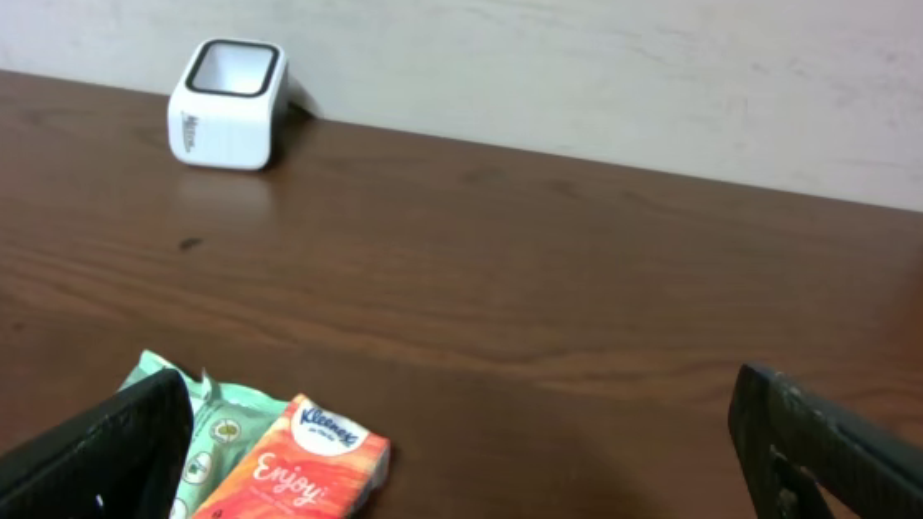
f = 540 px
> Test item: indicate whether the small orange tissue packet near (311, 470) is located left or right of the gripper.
left
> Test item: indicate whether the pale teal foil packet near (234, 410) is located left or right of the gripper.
left
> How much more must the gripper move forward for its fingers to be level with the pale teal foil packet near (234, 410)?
about 4.3 inches
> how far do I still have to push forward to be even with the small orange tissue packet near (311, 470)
about 3.2 inches
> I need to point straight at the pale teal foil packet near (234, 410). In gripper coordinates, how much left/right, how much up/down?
left 3.9 inches, then down 4.2 inches
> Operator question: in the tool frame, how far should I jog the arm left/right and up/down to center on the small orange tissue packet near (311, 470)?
left 2.2 inches, then down 4.3 inches
